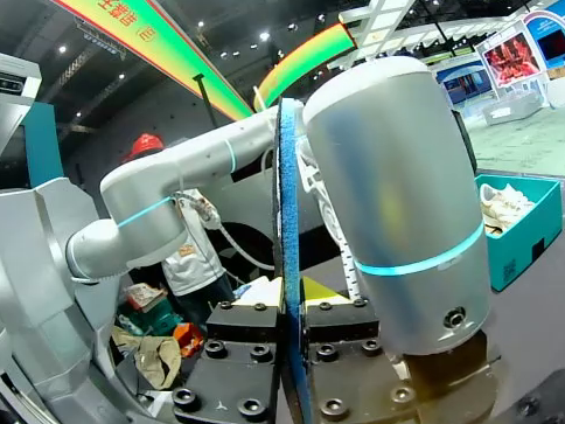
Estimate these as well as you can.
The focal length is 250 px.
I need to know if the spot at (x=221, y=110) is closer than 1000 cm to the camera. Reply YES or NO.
YES
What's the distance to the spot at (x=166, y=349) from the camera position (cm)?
152 cm
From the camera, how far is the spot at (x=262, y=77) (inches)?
244 in
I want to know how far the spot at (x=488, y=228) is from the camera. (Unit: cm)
58 cm
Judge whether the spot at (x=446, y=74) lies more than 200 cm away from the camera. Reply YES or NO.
YES
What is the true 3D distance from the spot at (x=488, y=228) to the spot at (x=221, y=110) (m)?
6.52 m
